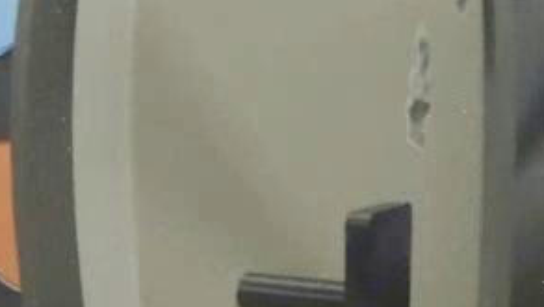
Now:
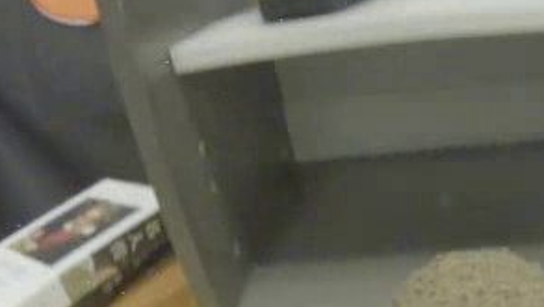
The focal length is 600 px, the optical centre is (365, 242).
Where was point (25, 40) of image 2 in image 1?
out of view
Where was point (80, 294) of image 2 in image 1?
out of view
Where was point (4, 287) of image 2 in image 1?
out of view
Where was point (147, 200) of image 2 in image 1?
out of view
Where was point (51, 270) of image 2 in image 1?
out of view
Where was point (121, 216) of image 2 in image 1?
out of view
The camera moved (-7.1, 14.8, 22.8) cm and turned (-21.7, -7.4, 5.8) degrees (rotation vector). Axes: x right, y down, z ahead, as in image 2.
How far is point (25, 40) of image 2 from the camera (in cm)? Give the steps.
Same point in image 1: out of view, so can't triangulate
Depth ≈ 75.1 cm
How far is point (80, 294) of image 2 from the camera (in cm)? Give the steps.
Same point in image 1: out of view, so can't triangulate
Depth ≈ 56.5 cm
